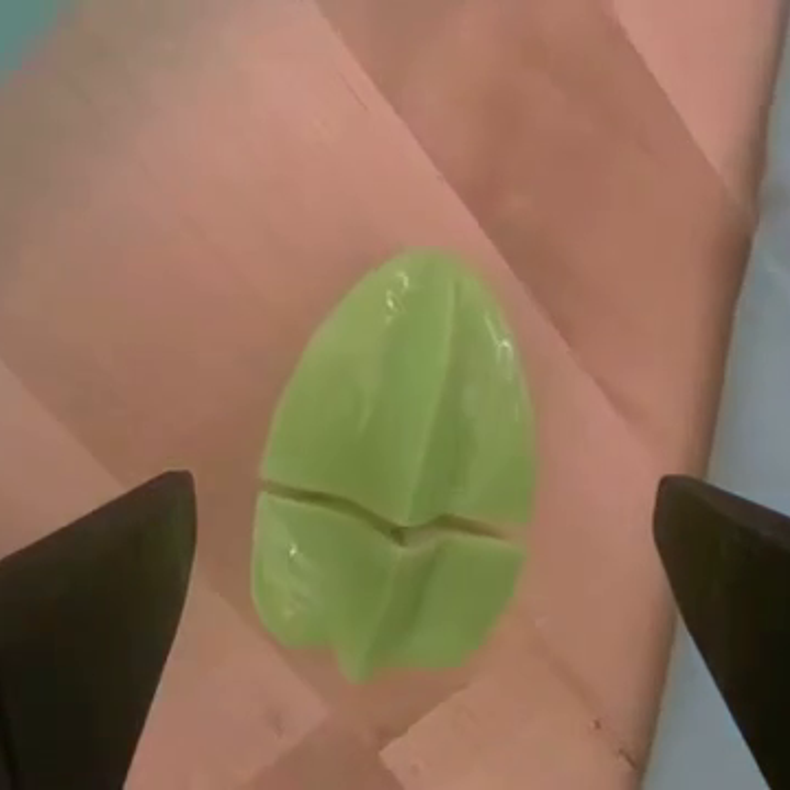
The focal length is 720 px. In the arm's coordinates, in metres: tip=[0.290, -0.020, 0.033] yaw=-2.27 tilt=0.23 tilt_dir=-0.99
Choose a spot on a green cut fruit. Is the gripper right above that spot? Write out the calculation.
Green cut fruit: pixel (396, 505)
Going straight down, the gripper lands at: (427, 488)
Gap right in the picture ≈ -0.006 m
Gap up in the picture ≈ -0.002 m
Picture right, in the arm's axes = (cos(yaw), sin(yaw)) = (cos(-2.27), sin(-2.27)) = (-0.644, -0.765)
Picture up, in the arm's axes = (-sin(yaw), cos(yaw)) = (0.765, -0.644)
Move = gap right * picture right + gap up * picture up = -0.006 * (-0.644, -0.765) + (-0.002) * (0.765, -0.644) = (0.002, 0.006) m
Goal = tip + move = (0.290, -0.020) + (0.002, 0.006) = (0.292, -0.014) m
Distance to move = sqrt(0.002^2 + 0.006^2) = 0.006 m
Lined up (within 0.02 m)? 0.006 < 0.02, so yes
